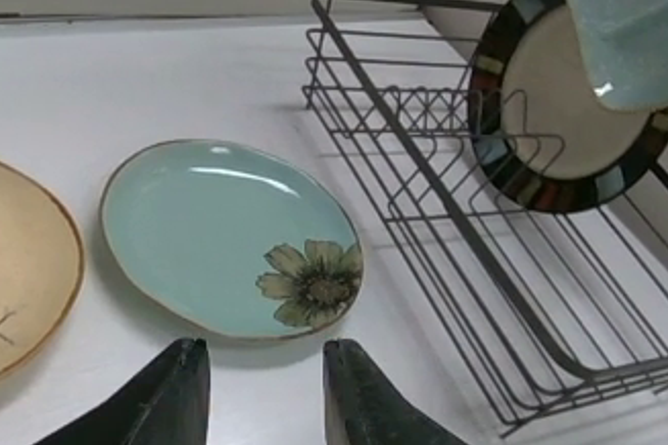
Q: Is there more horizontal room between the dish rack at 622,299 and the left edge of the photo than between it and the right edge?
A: yes
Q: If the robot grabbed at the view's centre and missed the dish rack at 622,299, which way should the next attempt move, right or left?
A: right
